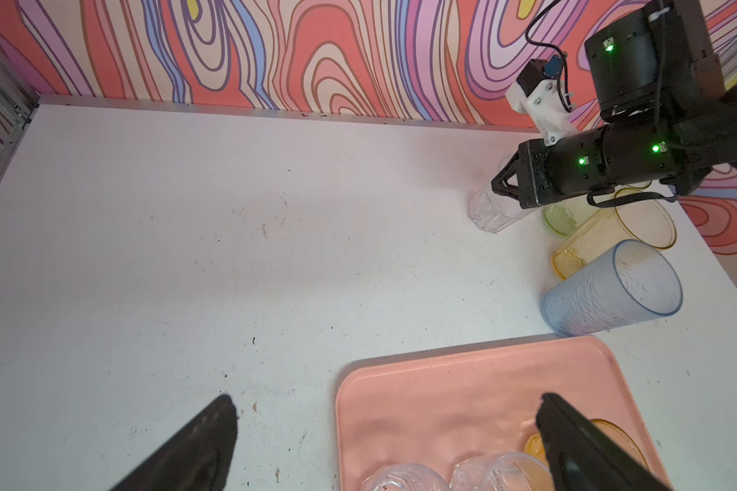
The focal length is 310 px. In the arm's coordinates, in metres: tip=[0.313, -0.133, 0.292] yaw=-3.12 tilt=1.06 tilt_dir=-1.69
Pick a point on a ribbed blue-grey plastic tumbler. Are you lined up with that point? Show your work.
Ribbed blue-grey plastic tumbler: pixel (611, 285)
Where the gripper would land, going straight down: (325, 440)
Error right in the picture: about 0.281 m
Error up in the picture: about 0.129 m
Picture right, in the arm's axes = (cos(yaw), sin(yaw)) = (cos(-3.12), sin(-3.12)) = (-1.000, -0.022)
Picture up, in the arm's axes = (-sin(yaw), cos(yaw)) = (0.022, -1.000)
Move = error right * picture right + error up * picture up = 0.281 * (-1.000, -0.022) + 0.129 * (0.022, -1.000) = (-0.278, -0.135) m
Target = tip + move = (0.313, -0.133) + (-0.278, -0.135) = (0.035, -0.268) m
Length of the move = sqrt((-0.278)^2 + (-0.135)^2) = 0.309 m
Lined up (within 0.02 m)? 0.309 >= 0.02, so no
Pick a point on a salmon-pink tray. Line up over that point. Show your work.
Salmon-pink tray: pixel (438, 411)
Where the gripper would land, going straight down: (325, 440)
Error right in the picture: about 0.125 m
Error up in the picture: about 0.027 m
Picture right, in the arm's axes = (cos(yaw), sin(yaw)) = (cos(-3.12), sin(-3.12)) = (-1.000, -0.022)
Picture up, in the arm's axes = (-sin(yaw), cos(yaw)) = (0.022, -1.000)
Move = error right * picture right + error up * picture up = 0.125 * (-1.000, -0.022) + 0.027 * (0.022, -1.000) = (-0.124, -0.030) m
Target = tip + move = (0.313, -0.133) + (-0.124, -0.030) = (0.189, -0.163) m
Length of the move = sqrt((-0.124)^2 + (-0.030)^2) = 0.128 m
Lined up to begin with (within 0.02 m)? 0.128 >= 0.02, so no
